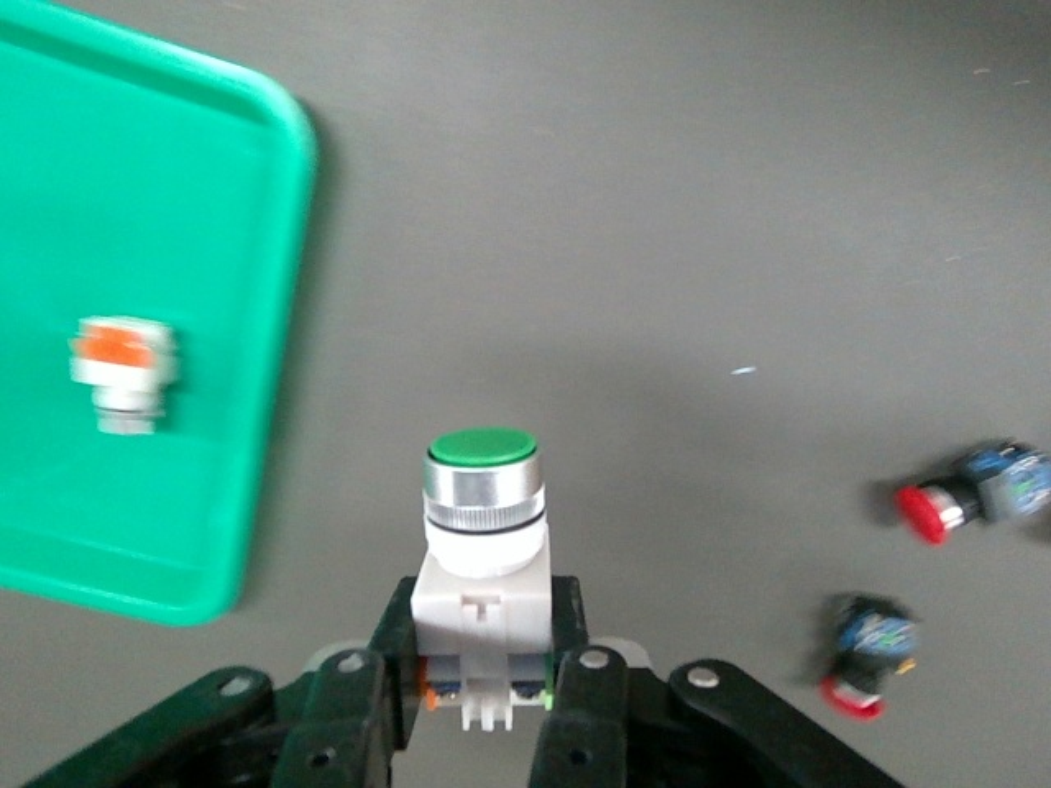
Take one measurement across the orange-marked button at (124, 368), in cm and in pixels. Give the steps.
True span ≈ 6.6 cm
Edge pixels: (124, 319), (124, 434)
Apparent span = 434 - 319 = 115 px
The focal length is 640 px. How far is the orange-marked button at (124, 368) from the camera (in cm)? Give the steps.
Distance from the camera = focal length × true span / apparent span = 640 × 6.6 / 115 = 36.7 cm
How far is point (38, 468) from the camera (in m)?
0.394
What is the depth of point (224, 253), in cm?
35.3
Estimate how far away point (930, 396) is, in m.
0.384
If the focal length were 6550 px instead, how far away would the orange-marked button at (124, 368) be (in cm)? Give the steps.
Distance from the camera = focal length × true span / apparent span = 6550 × 6.6 / 115 = 375.9 cm
